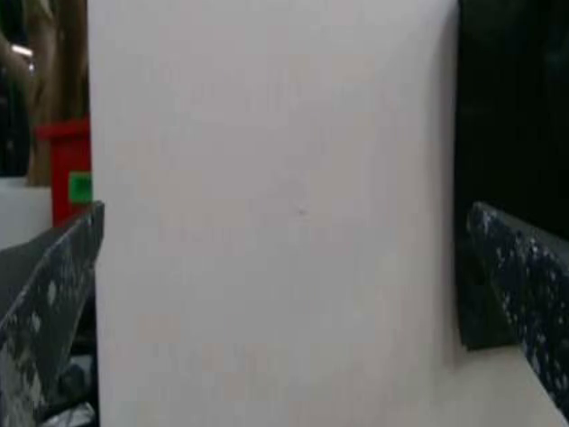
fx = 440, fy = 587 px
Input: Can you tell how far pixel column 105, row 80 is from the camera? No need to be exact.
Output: 0.56 meters or so.
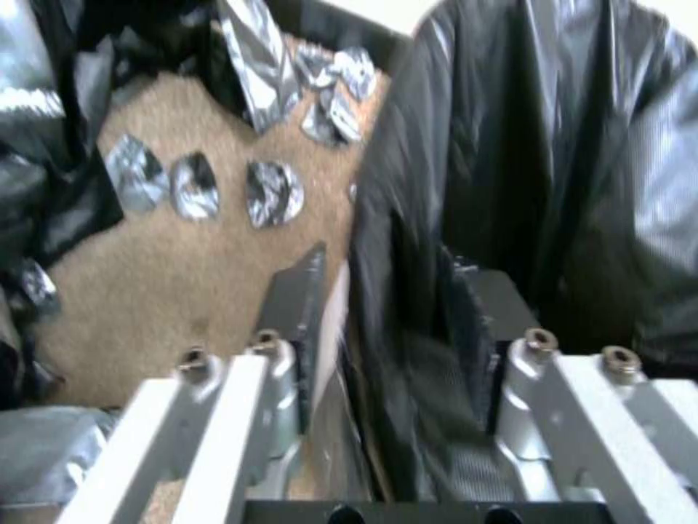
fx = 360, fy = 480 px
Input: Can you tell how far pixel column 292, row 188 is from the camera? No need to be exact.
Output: 0.41 meters or so.
